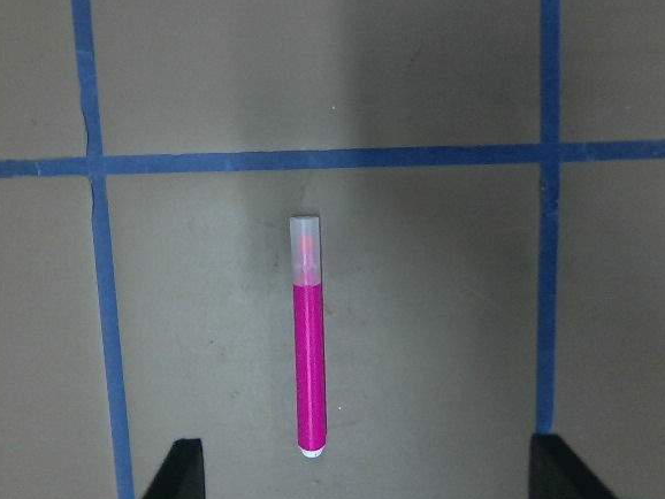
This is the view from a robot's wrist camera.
Operator: Measure point [328, 187] to point [539, 297], straight line.
A: 6.2 cm
B: 12.9 cm
Robot: B
Operator: How far away does point [158, 56] sit from the point where this was shot?
A: 6.3 cm
B: 27.2 cm
C: 16.7 cm
D: 10.2 cm
Robot: B
Operator: Along the viewing direction, how far away is point [28, 398]?
A: 30.1 cm
B: 18.8 cm
C: 11.7 cm
Robot: A
Operator: How distant is point [28, 398] from point [489, 319]?
A: 46.0 cm
B: 26.5 cm
Robot: B
Operator: Estimate the distance from the camera to point [328, 187].
A: 28.3 cm
B: 57.0 cm
Robot: A
Operator: In the actual world, point [158, 56] is how far from point [453, 437]?
A: 17.7 cm
B: 26.2 cm
Robot: B
Operator: Less than 40 cm from the camera: is that where point [489, 319] is?
A: No
B: Yes
Robot: B
